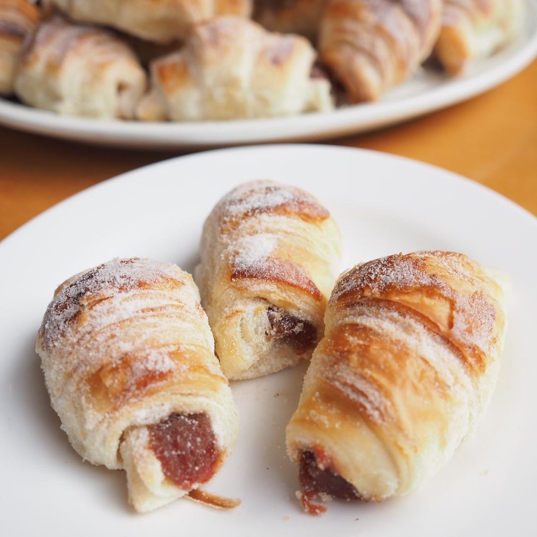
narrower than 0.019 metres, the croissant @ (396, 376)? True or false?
false
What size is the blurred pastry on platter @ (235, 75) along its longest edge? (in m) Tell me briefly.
Somewhere around 0.065 metres.
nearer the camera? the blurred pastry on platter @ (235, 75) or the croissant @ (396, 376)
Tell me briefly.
The croissant sits closer.
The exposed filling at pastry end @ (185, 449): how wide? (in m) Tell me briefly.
Maybe 0.017 metres.
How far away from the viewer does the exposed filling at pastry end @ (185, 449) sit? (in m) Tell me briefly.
Its depth is about 0.242 metres.
